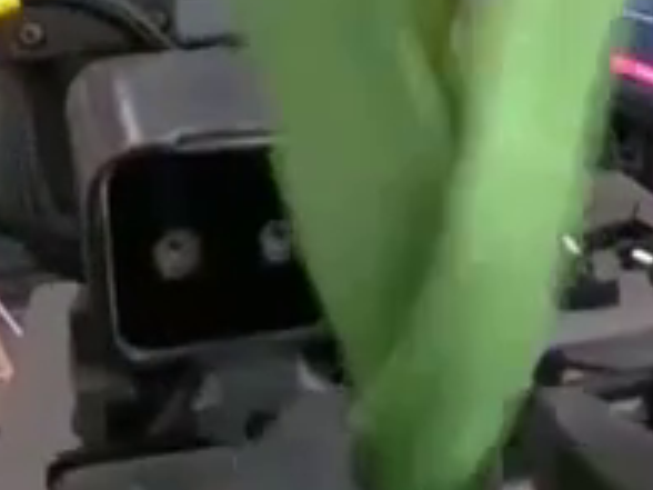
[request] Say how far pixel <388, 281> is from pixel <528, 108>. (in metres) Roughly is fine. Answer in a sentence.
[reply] That's roughly 0.02 metres.
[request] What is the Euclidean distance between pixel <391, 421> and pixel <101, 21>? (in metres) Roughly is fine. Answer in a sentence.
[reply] I'd say 0.13 metres.
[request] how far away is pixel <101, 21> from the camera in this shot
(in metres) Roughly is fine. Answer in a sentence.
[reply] Pixel <101, 21> sits about 0.22 metres away.
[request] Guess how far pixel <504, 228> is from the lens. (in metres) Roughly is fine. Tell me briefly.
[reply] Looks like 0.10 metres.
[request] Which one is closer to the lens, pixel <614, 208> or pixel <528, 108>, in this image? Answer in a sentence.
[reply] Pixel <528, 108> is closest.
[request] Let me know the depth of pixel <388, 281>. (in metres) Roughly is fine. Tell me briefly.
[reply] Maybe 0.11 metres.
